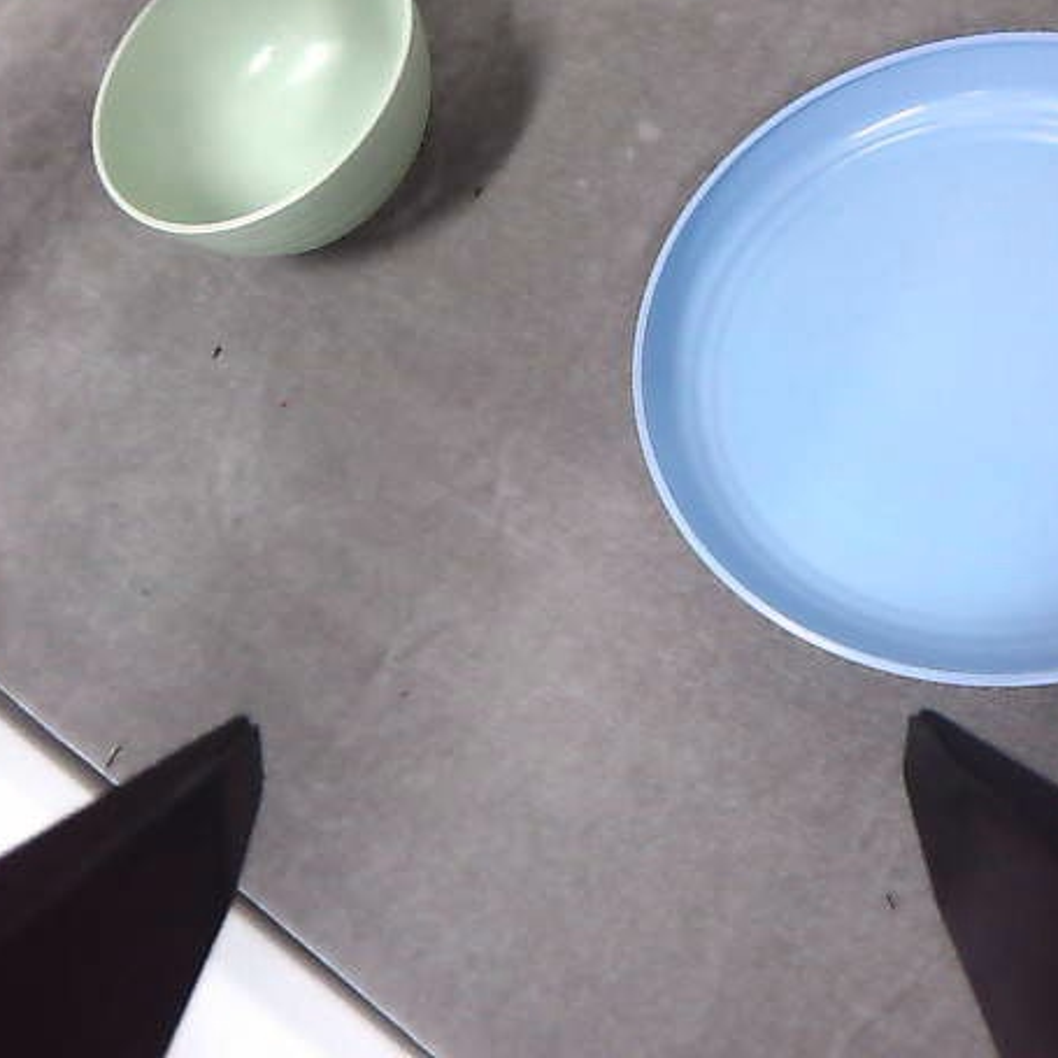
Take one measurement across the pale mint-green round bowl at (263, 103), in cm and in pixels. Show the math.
Real size ≈ 13.1 cm
Edge pixels: (98, 98), (429, 98)
Size in the image = 429 − 98 = 331 px
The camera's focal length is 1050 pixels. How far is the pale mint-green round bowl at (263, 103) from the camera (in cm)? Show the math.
Distance = focal length × real size / size in the image = 1050 × 13.1 / 331 = 41.6 cm
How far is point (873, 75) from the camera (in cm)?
33.6
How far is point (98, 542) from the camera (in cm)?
40.6
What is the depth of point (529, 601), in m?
0.34
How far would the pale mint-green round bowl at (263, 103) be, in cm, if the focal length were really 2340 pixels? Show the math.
Distance = focal length × real size / size in the image = 2340 × 13.1 / 331 = 92.6 cm
